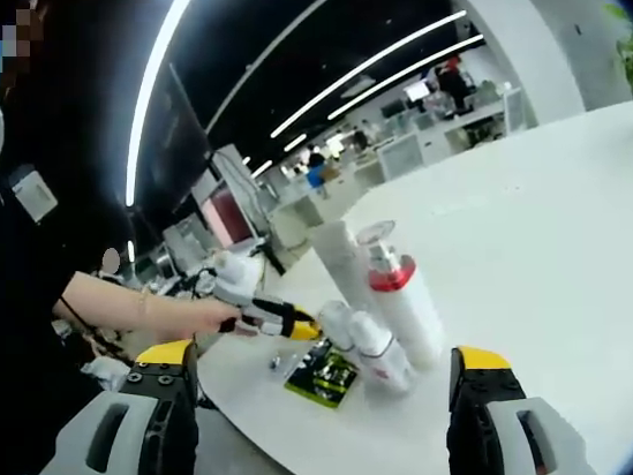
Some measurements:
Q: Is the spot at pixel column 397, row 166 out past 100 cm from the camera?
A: Yep.
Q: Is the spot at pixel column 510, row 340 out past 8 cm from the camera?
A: Yep.
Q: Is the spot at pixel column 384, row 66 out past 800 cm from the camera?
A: Nope.
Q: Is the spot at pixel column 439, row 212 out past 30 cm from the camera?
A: Yep.
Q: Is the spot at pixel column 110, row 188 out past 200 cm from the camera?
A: Yep.
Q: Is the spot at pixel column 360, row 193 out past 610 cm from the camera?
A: Nope.
